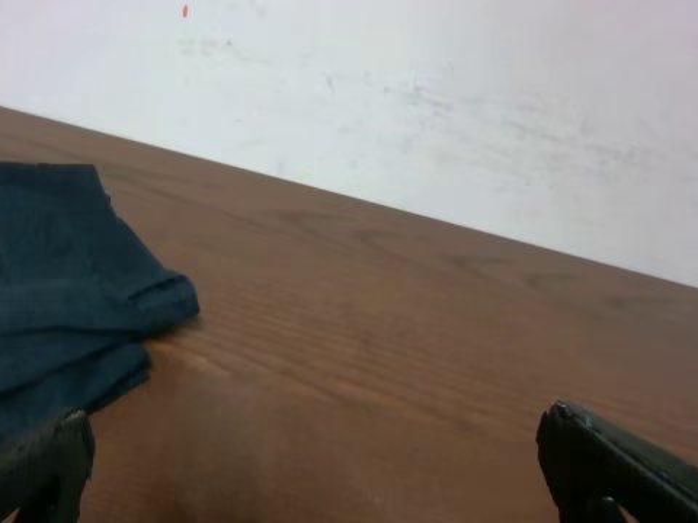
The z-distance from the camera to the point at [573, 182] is 598 mm.
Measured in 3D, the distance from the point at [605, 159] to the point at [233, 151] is 451 mm.
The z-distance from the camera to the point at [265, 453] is 275 mm.
